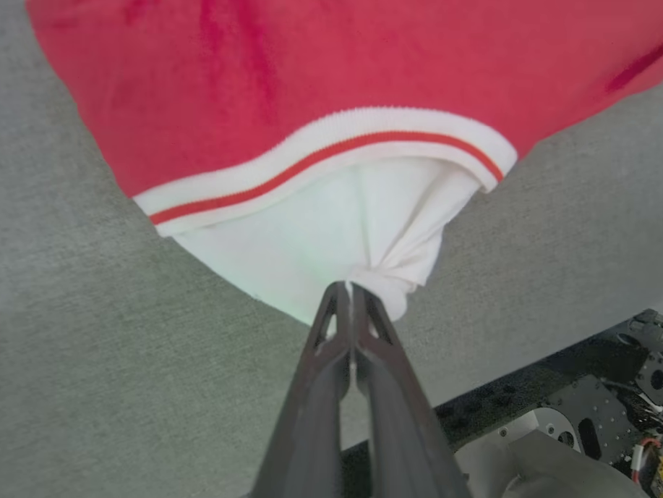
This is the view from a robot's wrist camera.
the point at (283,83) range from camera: 13cm.
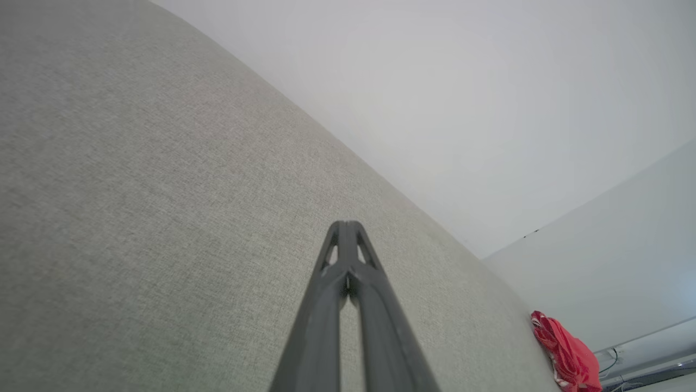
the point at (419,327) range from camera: 27cm.
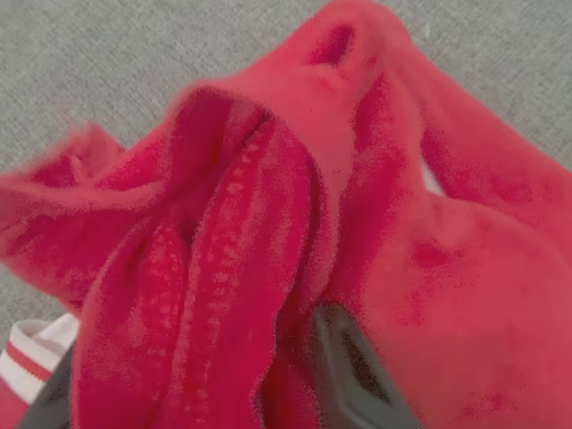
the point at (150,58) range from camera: 21cm.
